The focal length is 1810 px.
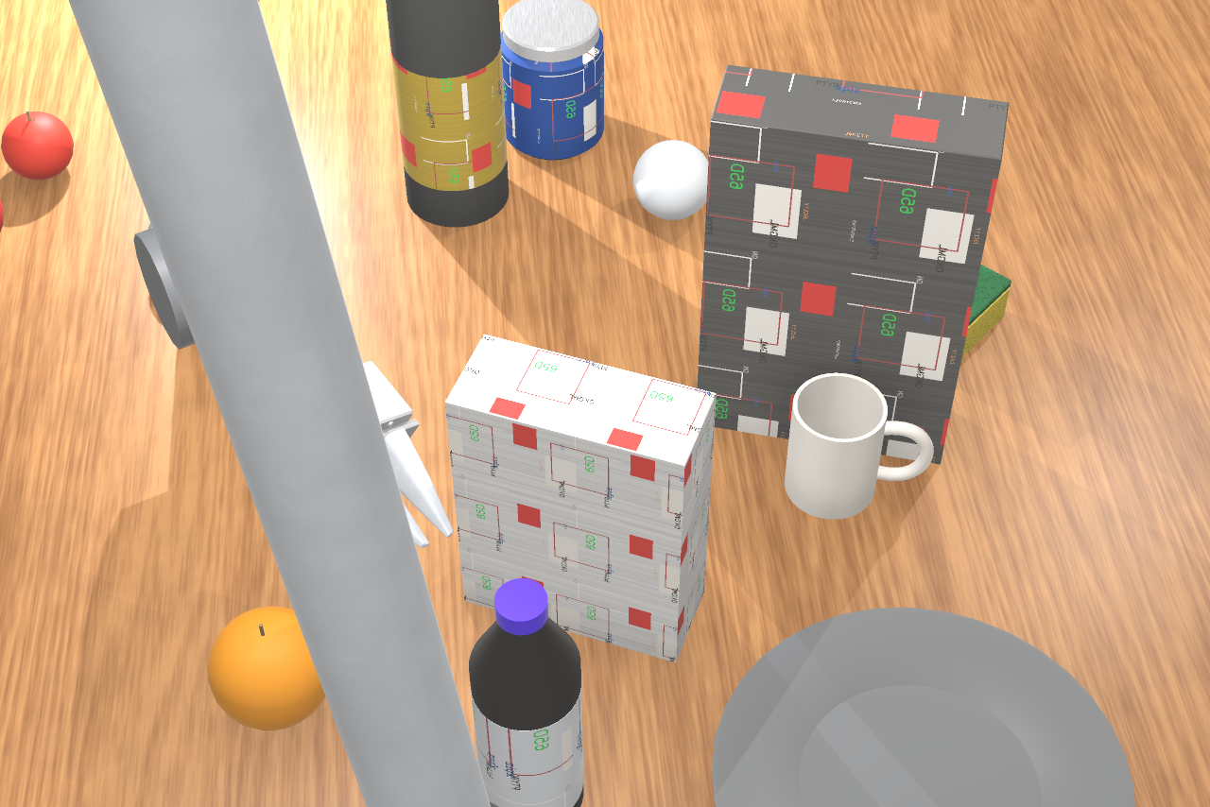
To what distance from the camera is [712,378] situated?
133.7cm

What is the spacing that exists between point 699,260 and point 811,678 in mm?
427

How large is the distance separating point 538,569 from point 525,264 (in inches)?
14.65

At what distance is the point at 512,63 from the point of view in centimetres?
152.6

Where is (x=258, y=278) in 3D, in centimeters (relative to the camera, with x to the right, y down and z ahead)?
(-12.2, -4.4, 63.7)

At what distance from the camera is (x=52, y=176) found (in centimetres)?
156.2

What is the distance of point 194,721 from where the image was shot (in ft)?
3.93

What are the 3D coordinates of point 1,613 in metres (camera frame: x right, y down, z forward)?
(-0.419, 0.146, 1.258)

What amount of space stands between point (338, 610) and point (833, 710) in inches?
20.68

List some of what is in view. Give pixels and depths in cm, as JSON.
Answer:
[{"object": "box", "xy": [842, 245], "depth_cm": 121.5}, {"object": "ball", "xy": [671, 180], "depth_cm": 148.9}]

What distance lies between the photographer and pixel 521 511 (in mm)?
1167

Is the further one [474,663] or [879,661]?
[879,661]

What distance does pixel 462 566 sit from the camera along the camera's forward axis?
1234 mm

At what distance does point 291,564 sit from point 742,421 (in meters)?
0.66

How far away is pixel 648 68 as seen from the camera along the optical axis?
1683mm

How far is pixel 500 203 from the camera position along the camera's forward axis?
5.057 ft

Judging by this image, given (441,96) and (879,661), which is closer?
(879,661)

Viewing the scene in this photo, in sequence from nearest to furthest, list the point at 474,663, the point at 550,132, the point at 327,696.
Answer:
1. the point at 327,696
2. the point at 474,663
3. the point at 550,132
